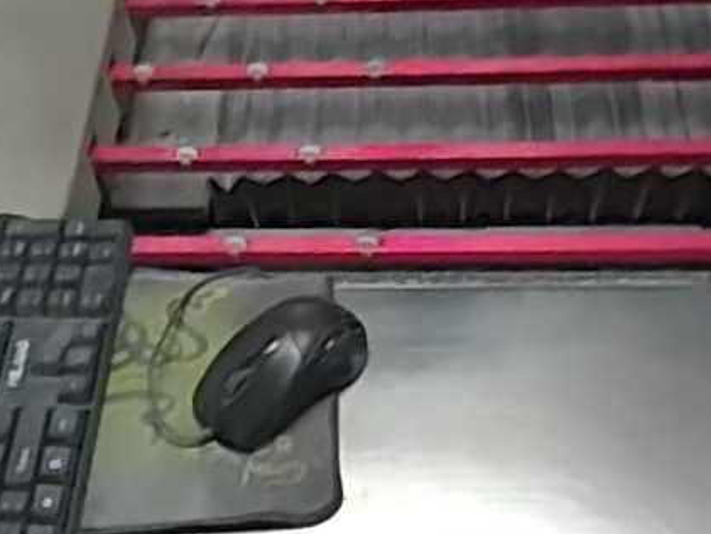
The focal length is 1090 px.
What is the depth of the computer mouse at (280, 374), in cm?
62.2
